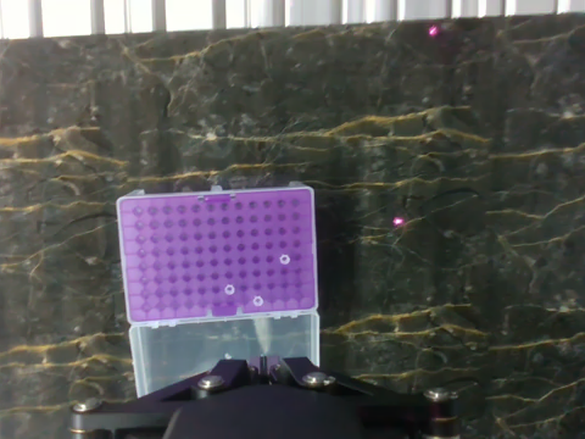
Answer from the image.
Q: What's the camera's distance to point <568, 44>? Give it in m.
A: Maybe 0.389m.
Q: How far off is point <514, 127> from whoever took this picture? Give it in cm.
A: That's 39.4cm.
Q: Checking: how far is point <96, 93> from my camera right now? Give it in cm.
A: Around 35.8cm.
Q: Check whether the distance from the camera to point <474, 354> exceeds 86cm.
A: no
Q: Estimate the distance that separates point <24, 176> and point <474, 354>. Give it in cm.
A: That's roughly 34.5cm.
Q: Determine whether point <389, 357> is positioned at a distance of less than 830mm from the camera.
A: yes
